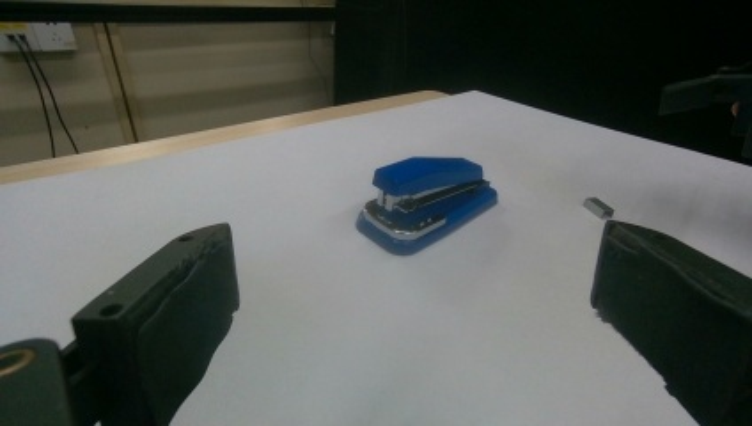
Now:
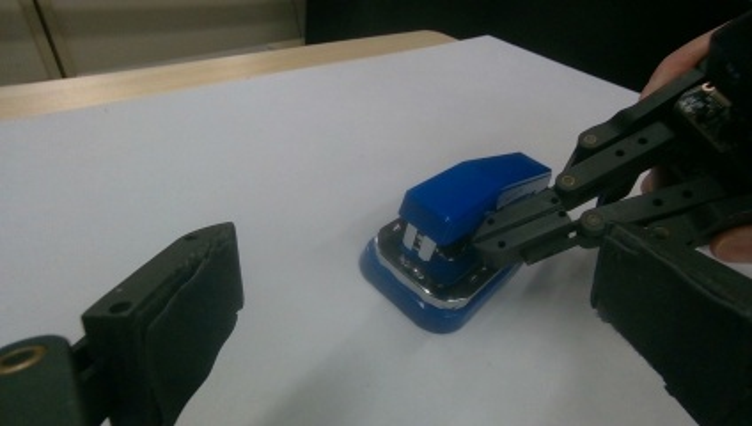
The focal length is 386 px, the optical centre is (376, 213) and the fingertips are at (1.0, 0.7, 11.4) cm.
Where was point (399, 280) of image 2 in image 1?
[378, 227]
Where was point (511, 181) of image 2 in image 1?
[448, 168]
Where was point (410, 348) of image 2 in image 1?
[381, 267]
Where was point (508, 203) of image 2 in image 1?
[449, 182]
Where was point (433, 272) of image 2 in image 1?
[397, 220]
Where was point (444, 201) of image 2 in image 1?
[397, 172]
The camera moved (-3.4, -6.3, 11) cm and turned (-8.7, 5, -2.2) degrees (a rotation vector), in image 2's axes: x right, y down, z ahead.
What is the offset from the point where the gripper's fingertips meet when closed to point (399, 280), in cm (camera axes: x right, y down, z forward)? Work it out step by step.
In image 1: (378, 227)
Lens distortion: small
Corrected for the turn = (378, 227) rotated by (8.7, -5, 2.2) degrees = (345, 168)
Shift in y = 168 − 280 = -112 px
Pixels from centre = 168 − 213 = -45 px
Depth = (focal length × move down − pixels from centre × move ahead) / shift = (386 × (-6.3) − (-45) × 11) / (-112) = (-2431.8 − (-495)) / (-112) = -1936.8 / (-112) = 17.3 cm
Right of the camera = (x − centre x) × depth / focal length = (399 − 376) × 17.3 / 386 = 1.0 cm
Down from the camera = (y − centre y) × depth / focal length = (280 − 213) × 17.3 / 386 = 3.0 cm
Offset = (right, down, depth) − fingertips = (1.0, 3.0, 17.3) − (1.0, 0.7, 11.4) = (0.0, 2.3, 5.9) cm
If I closed now, would that point be between the fingertips? no
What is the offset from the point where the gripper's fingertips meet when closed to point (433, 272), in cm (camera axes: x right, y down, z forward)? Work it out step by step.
In image 1: (397, 220)
Lens distortion: small
Corrected for the turn = (397, 220) rotated by (8.7, -5, 2.2) degrees = (364, 161)
Shift in y = 161 − 272 = -111 px
Pixels from centre = 161 − 213 = -52 px
Depth = (focal length × move down − pixels from centre × move ahead) / shift = (386 × (-6.3) − (-52) × 11) / (-111) = (-2431.8 − (-572)) / (-111) = -1859.8 / (-111) = 16.8 cm
Right of the camera = (x − centre x) × depth / focal length = (433 − 376) × 16.8 / 386 = 2.5 cm
Down from the camera = (y − centre y) × depth / focal length = (272 − 213) × 16.8 / 386 = 2.6 cm
Offset = (right, down, depth) − fingertips = (2.5, 2.6, 16.8) − (1.0, 0.7, 11.4) = (1.5, 1.9, 5.4) cm
If I closed now, would that point be between the fingertips? no
